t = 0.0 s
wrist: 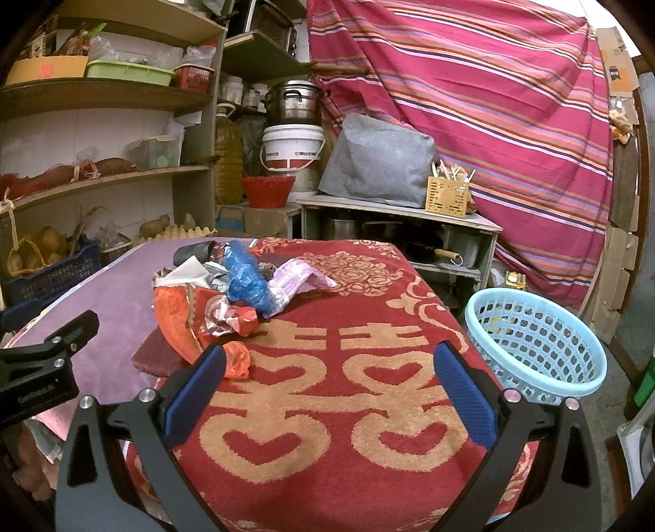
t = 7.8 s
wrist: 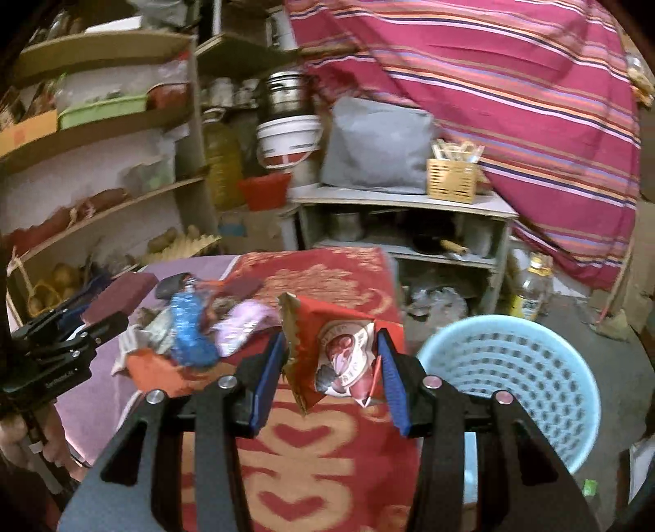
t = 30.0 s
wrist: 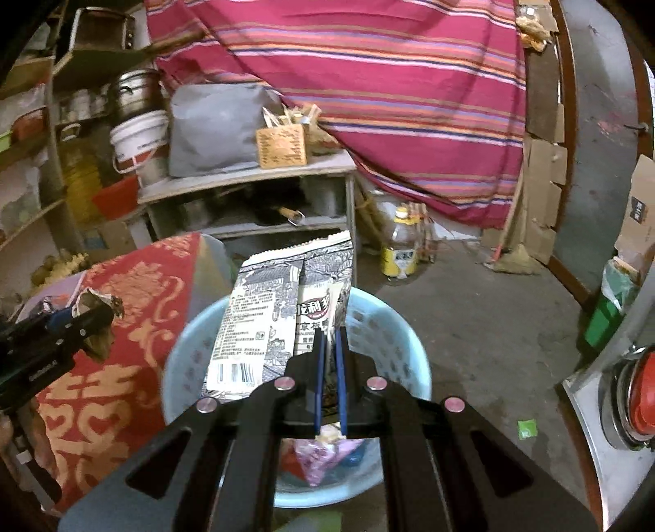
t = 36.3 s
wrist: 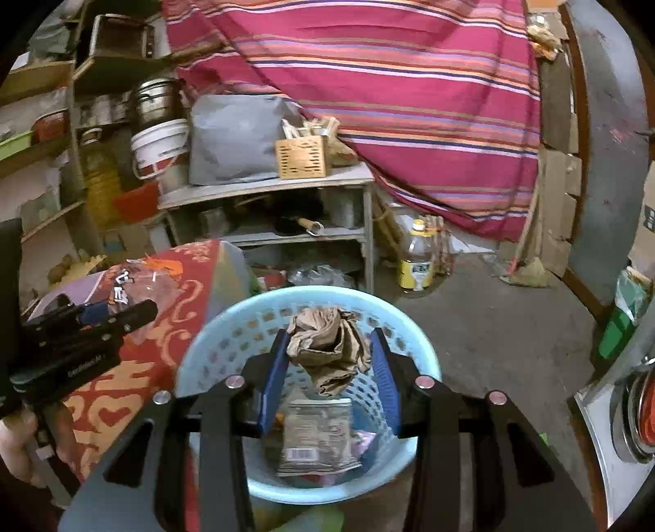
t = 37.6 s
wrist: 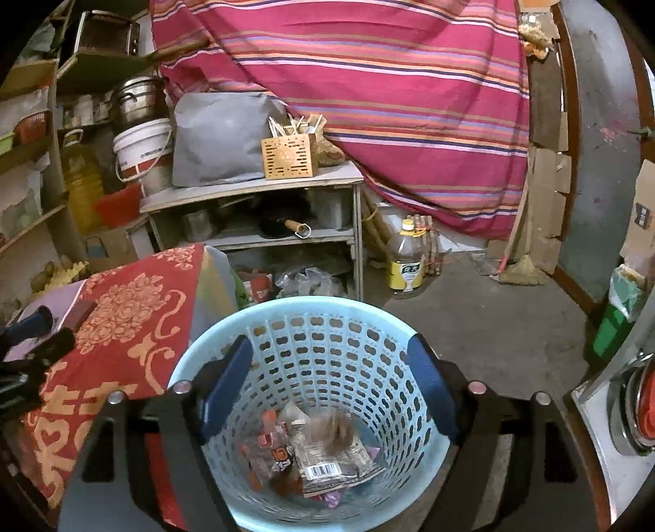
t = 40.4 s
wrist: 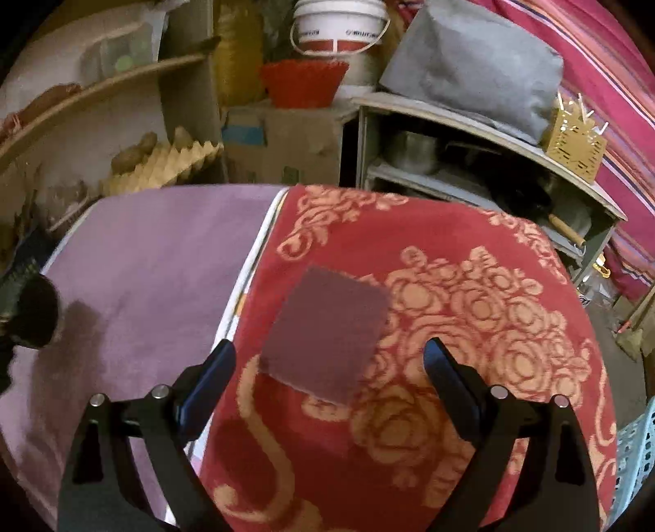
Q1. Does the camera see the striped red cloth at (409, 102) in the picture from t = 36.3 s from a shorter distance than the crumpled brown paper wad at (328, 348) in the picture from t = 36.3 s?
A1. No.

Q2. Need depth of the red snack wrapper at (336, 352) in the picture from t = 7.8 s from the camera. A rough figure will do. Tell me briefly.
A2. Depth: 12 cm.

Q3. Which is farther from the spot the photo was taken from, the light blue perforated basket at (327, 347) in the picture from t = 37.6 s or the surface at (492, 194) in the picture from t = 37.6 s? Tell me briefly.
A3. The more distant is the surface at (492, 194) in the picture from t = 37.6 s.

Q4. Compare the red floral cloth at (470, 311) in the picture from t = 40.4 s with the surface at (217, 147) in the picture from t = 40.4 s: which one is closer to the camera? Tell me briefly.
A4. the red floral cloth at (470, 311) in the picture from t = 40.4 s

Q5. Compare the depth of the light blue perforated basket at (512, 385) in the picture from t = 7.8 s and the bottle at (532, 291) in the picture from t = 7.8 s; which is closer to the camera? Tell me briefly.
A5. the light blue perforated basket

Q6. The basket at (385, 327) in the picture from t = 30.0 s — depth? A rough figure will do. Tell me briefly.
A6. About 27 cm from the camera.

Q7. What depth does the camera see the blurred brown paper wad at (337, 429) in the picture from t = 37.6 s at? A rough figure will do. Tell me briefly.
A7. About 28 cm from the camera.

